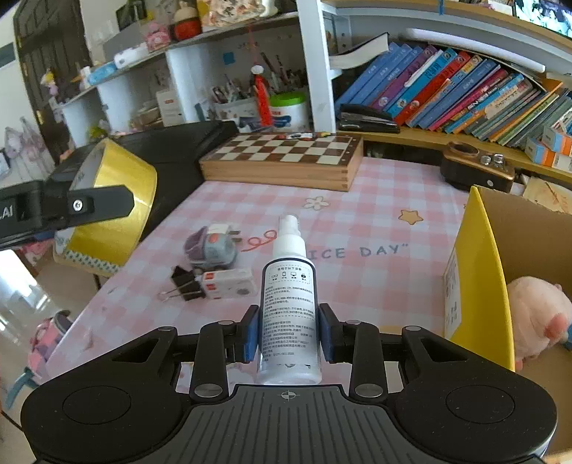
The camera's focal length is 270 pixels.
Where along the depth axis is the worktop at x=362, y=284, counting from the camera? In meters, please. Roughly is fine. approx. 0.29 m
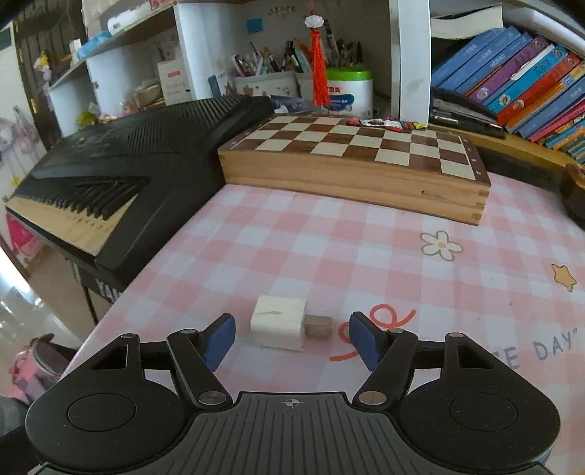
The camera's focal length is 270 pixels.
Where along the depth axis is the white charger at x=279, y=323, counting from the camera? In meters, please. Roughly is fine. approx. 0.15 m
